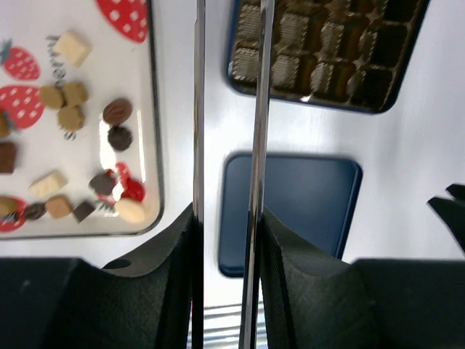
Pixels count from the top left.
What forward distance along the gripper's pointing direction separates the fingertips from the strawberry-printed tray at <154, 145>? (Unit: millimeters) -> 164 millimeters.
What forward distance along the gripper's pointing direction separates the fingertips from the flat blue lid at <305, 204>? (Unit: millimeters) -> 140 millimeters.
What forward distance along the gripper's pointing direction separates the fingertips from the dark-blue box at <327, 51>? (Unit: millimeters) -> 202 millimeters.
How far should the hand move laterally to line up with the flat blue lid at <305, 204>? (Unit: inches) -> 4.1 inches right.
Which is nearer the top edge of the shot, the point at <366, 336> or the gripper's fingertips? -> The gripper's fingertips.
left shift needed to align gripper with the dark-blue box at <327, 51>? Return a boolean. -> False
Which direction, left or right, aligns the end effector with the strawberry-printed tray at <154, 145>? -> Left.
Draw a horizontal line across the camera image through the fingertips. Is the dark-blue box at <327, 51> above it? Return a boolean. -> True.
